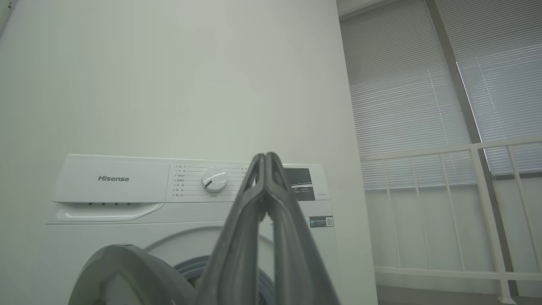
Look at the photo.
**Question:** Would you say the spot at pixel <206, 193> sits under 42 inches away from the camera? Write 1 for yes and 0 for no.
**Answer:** 1

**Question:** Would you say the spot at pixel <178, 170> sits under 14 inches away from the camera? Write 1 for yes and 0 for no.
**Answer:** 0

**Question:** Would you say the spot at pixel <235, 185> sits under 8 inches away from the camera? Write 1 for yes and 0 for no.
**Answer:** 0

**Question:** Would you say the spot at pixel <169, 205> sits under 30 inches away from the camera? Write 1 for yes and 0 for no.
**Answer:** 1

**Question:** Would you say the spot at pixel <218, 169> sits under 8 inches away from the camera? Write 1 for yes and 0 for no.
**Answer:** 0

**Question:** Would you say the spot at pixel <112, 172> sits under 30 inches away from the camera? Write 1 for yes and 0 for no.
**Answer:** 1

